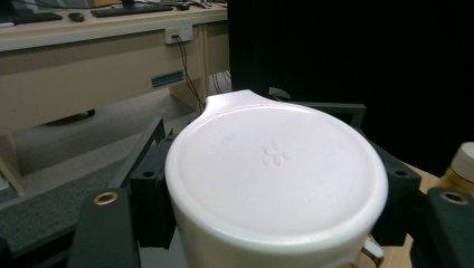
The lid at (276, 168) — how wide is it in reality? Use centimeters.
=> 6.3
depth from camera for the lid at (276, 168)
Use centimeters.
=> 7.3
